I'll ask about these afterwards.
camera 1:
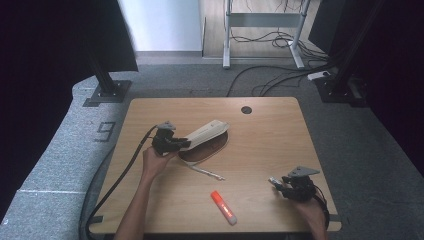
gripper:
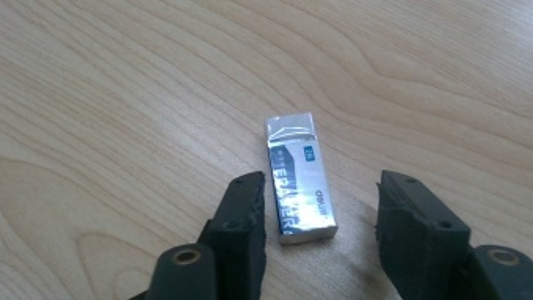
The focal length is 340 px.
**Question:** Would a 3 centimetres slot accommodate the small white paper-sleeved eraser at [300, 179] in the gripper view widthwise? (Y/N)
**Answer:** Y

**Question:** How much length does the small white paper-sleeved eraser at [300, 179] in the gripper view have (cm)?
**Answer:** 4.4 centimetres

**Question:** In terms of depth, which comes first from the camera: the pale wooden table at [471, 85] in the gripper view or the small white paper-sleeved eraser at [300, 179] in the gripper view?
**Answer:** the small white paper-sleeved eraser

